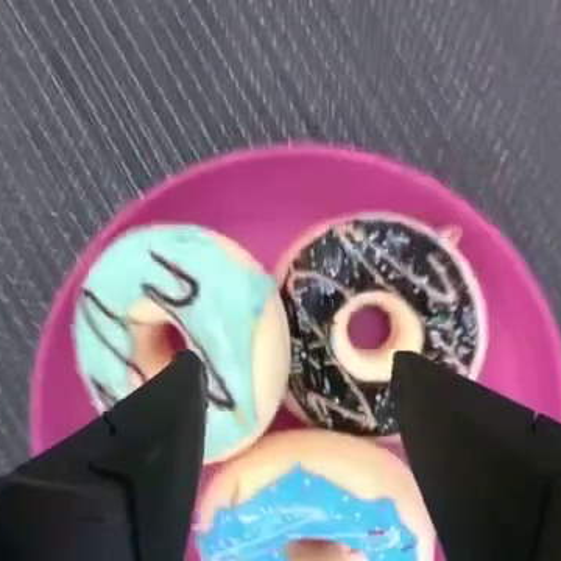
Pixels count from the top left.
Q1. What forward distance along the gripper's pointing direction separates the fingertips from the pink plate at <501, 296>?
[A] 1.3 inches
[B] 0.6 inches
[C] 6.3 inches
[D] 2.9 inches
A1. D

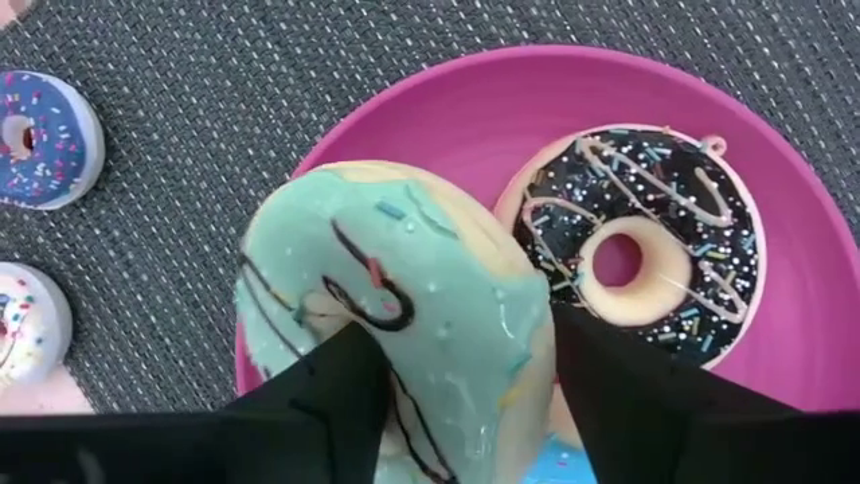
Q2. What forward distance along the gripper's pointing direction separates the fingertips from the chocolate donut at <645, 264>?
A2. 0.9 inches

